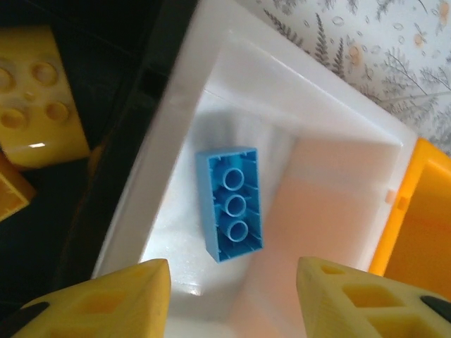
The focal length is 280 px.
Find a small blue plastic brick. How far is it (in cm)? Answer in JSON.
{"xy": [227, 172], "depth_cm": 15.5}
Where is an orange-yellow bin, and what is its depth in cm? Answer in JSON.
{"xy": [412, 255], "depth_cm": 21.2}
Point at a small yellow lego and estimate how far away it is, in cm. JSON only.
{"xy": [41, 129], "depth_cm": 11.5}
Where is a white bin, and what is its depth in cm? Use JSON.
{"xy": [268, 108], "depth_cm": 16.7}
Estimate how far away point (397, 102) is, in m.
0.241
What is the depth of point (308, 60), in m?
0.104
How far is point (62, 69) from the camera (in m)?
0.118
